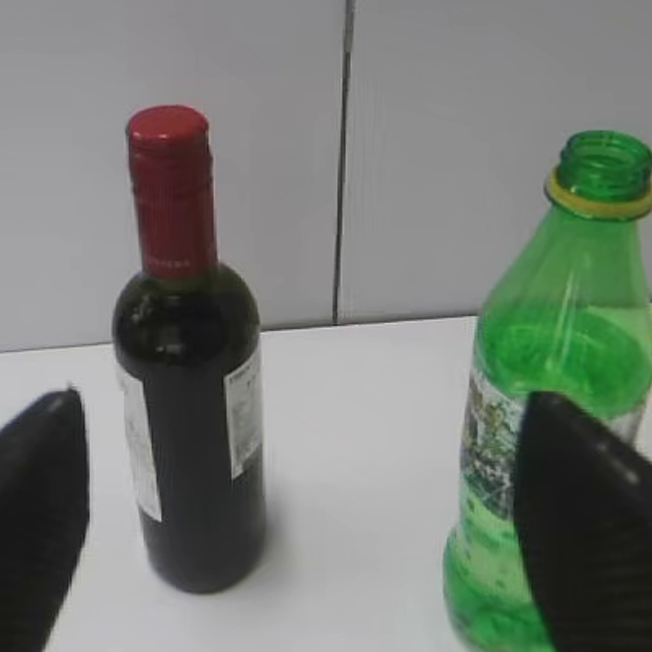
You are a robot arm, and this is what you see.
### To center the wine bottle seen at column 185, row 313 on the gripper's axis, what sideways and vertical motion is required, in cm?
4 cm to the left, 6 cm down

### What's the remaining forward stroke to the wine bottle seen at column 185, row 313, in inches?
7 in

